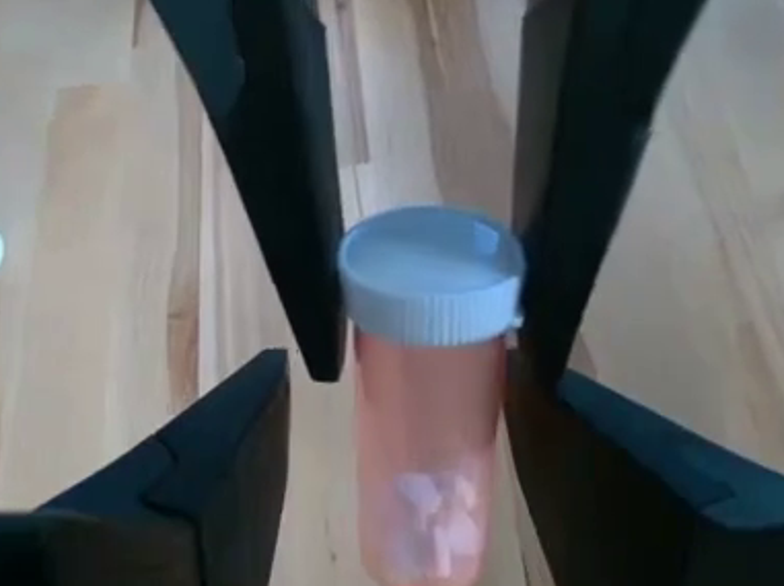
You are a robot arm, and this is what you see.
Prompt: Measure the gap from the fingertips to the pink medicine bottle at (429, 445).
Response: 1.8 centimetres

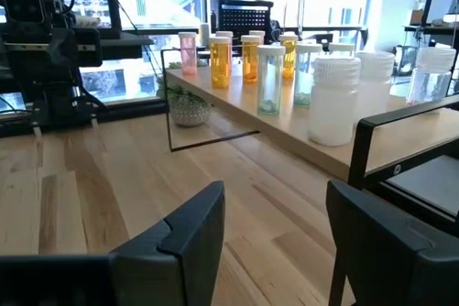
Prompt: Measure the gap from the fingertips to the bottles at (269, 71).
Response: 18.1 centimetres

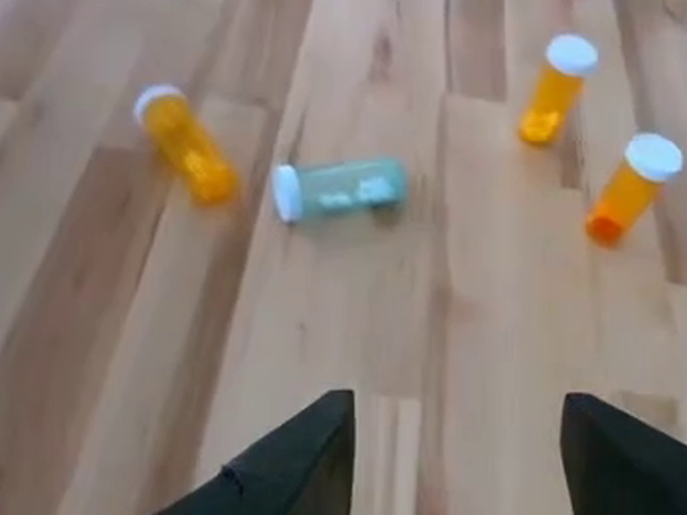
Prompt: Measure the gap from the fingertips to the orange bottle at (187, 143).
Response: 26.5 centimetres

